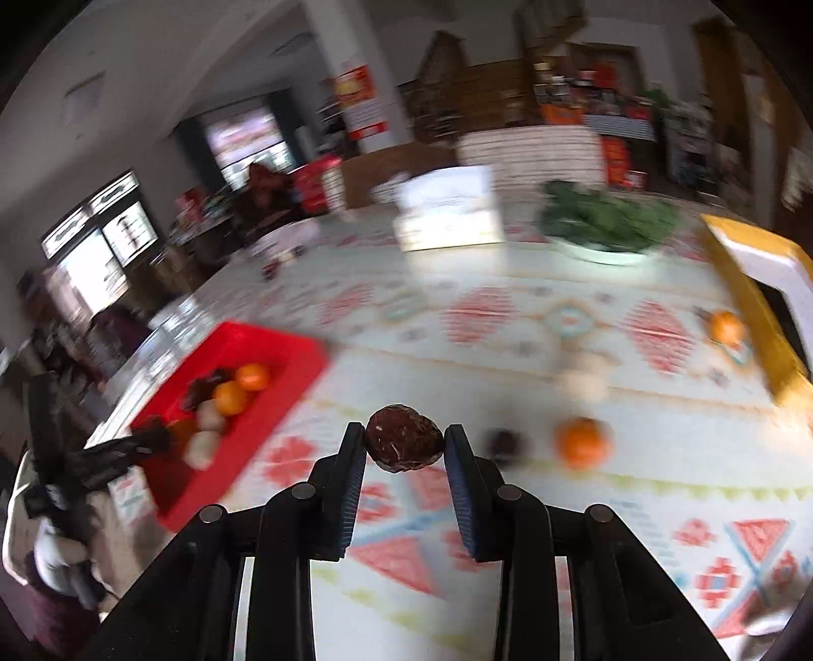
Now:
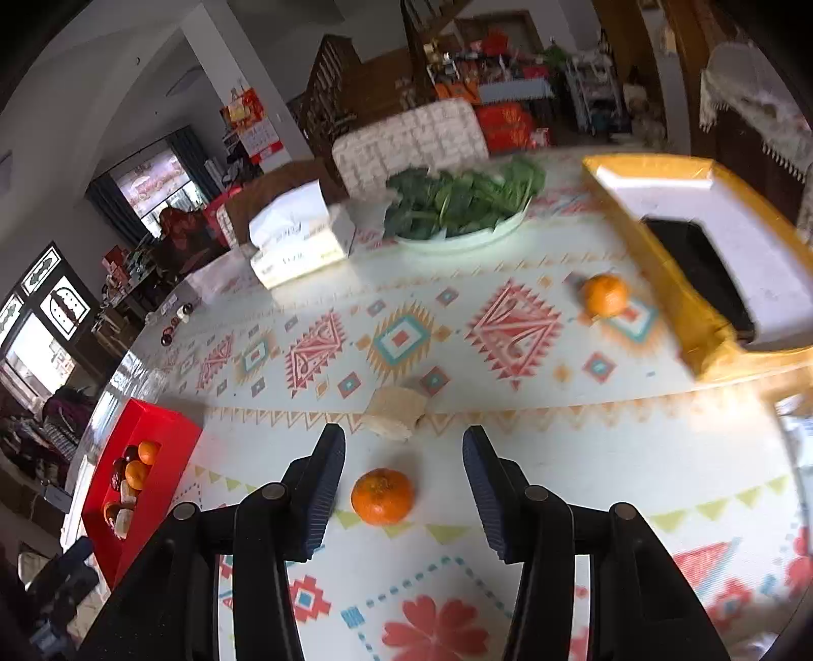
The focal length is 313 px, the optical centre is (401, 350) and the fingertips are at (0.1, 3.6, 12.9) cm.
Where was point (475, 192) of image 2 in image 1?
[626, 218]
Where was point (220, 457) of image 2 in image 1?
[356, 395]
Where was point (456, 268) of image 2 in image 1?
[603, 276]
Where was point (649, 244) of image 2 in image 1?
[755, 298]
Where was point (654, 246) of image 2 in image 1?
[759, 301]
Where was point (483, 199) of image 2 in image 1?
[632, 226]
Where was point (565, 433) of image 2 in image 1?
[701, 417]
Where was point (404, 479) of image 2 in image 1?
[604, 431]
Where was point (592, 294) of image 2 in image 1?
[716, 324]
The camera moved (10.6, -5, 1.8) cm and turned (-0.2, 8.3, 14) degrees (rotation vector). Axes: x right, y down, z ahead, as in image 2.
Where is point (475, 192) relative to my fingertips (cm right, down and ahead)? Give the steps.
Match in image 1: (626, 218)
Lens distortion: too large to triangulate
Depth ≈ 27.2 cm
Right of the camera ≈ 7.2 cm
Down from the camera ≈ -15.5 cm
From the fingertips = (right, down, depth) - fingertips = (7.2, -15.5, 27.2) - (0.1, 3.6, 12.9) = (7.1, -19.1, 14.3) cm
Is that point where the fingertips would close? no
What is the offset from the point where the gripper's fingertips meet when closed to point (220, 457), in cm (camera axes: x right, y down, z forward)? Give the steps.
Match in image 1: (356, 395)
Lens distortion: too large to triangulate
Depth ≈ 24.6 cm
Right of the camera ≈ -17.1 cm
Down from the camera ≈ 10.1 cm
From the fingertips = (right, down, depth) - fingertips = (-17.1, 10.1, 24.6) - (0.1, 3.6, 12.9) = (-17.2, 6.5, 11.7) cm
Is that point where the fingertips would close? no
